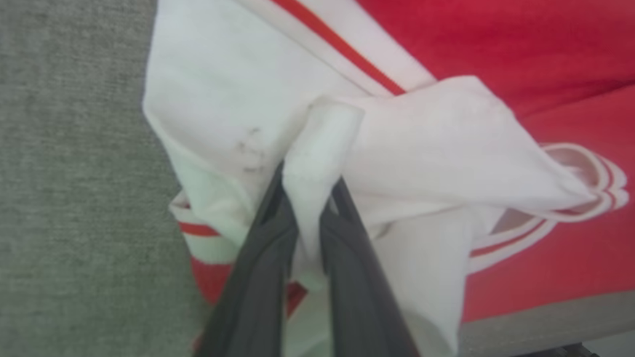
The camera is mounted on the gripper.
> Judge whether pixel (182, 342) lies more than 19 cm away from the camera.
No.
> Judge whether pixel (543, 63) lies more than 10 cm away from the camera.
Yes.
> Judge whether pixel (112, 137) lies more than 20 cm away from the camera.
No.
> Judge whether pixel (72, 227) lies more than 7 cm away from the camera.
Yes.
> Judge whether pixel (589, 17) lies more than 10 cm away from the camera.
Yes.
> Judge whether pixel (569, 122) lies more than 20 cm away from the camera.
No.
